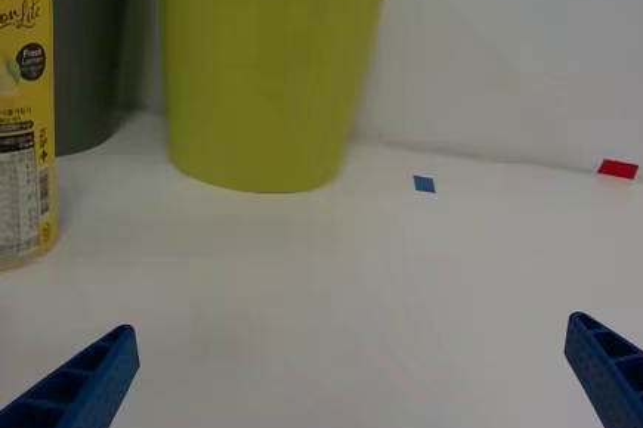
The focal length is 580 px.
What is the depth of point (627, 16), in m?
0.59
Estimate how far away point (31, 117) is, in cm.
30.4
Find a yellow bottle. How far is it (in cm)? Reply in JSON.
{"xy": [22, 123], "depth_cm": 30.0}
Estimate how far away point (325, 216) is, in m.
0.45
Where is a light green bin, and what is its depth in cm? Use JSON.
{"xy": [274, 34], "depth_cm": 41.7}
